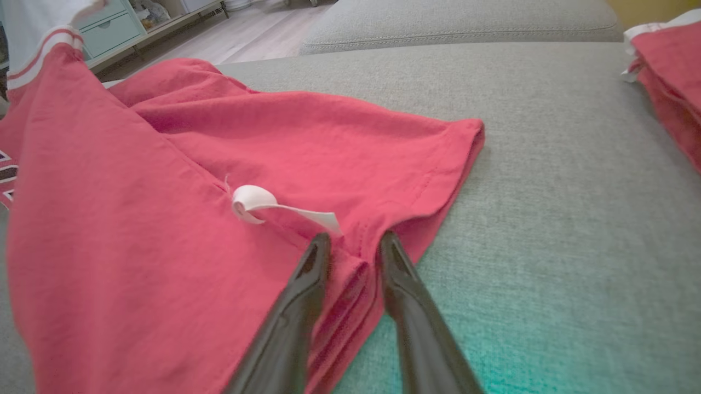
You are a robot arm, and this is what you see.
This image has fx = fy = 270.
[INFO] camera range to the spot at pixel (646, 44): 5.8 in.
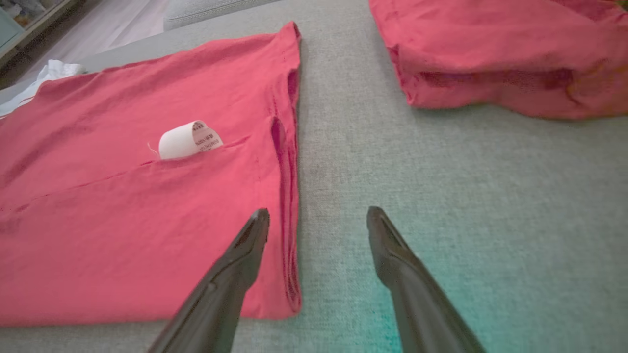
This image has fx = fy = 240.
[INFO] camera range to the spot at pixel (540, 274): 3.9 in.
